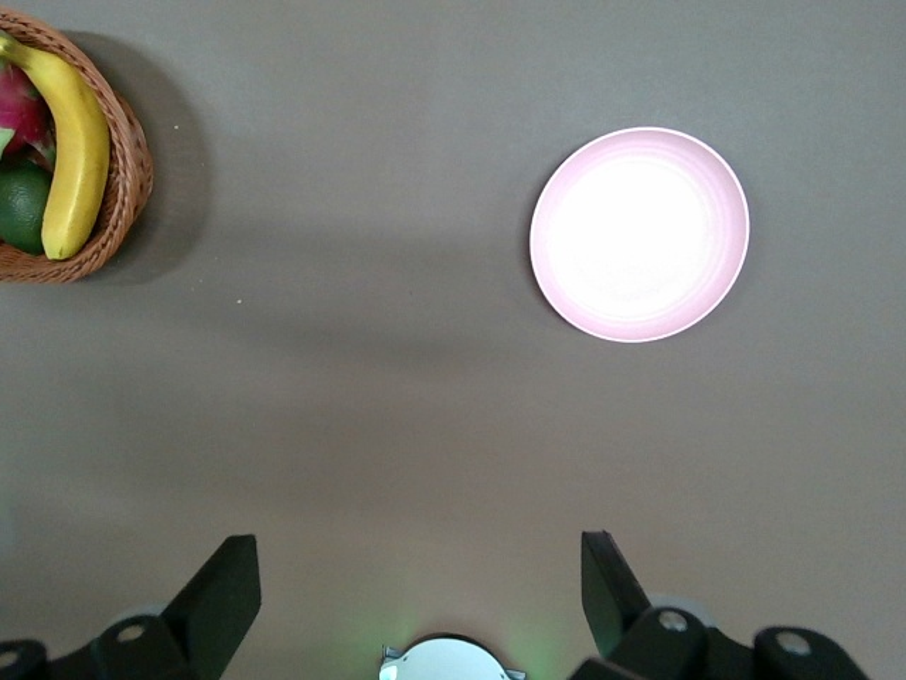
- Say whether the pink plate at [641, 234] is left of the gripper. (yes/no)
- no
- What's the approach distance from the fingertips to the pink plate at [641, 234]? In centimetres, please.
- roughly 35.7 cm
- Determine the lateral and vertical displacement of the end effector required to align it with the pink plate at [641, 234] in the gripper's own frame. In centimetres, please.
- 18.6 cm right and 11.9 cm up
